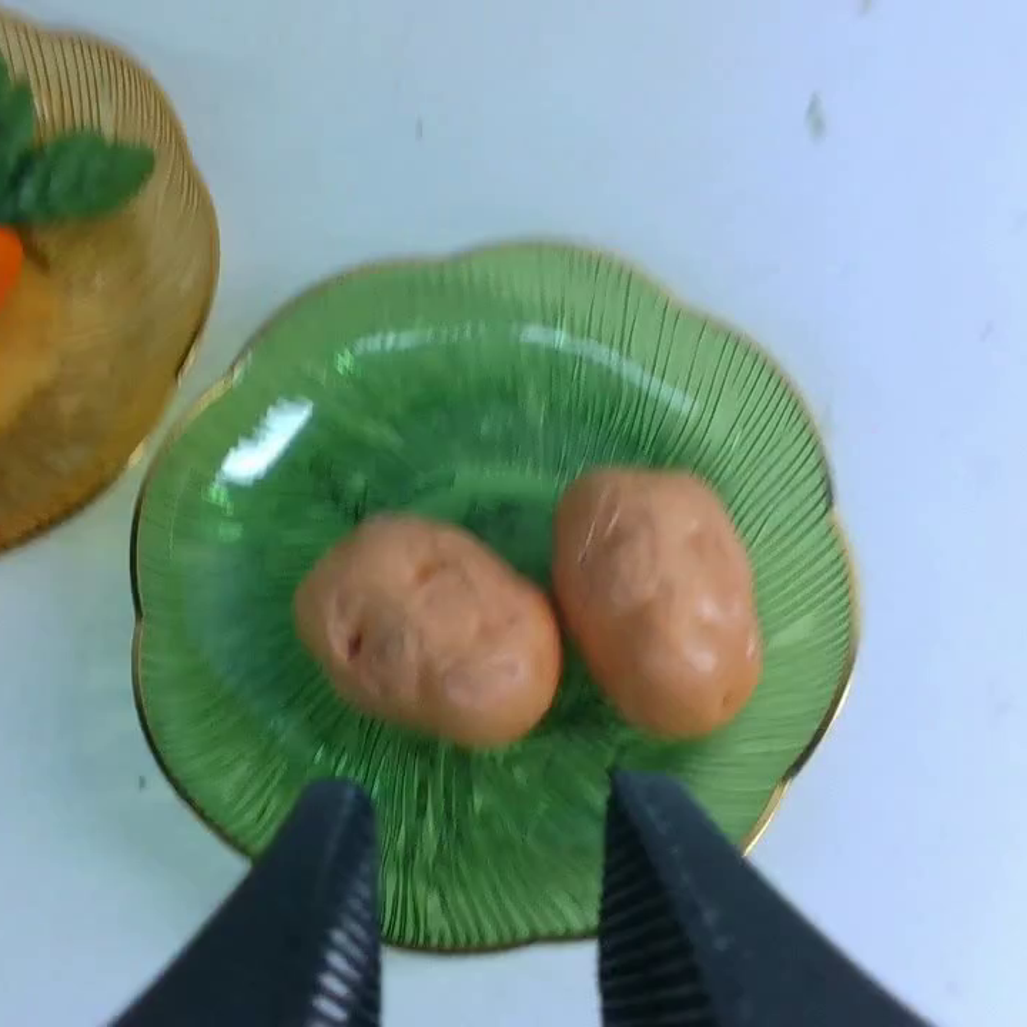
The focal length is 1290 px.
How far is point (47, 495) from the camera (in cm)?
45.2
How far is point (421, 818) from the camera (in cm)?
42.4
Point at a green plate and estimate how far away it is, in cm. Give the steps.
Pixel: (450, 380)
Edge pixels: (196, 409), (789, 777)
Span in pixels = sqrt((789 - 196)^2 + (777 - 409)^2) = 698 px
Actual span: about 22.9 cm
Distance from the camera = focal length * actual span / span in pixels = 1290 * 22.9 / 698 = 42.3 cm
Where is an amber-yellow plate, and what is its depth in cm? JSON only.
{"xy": [12, 444], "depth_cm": 48.5}
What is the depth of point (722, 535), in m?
0.384
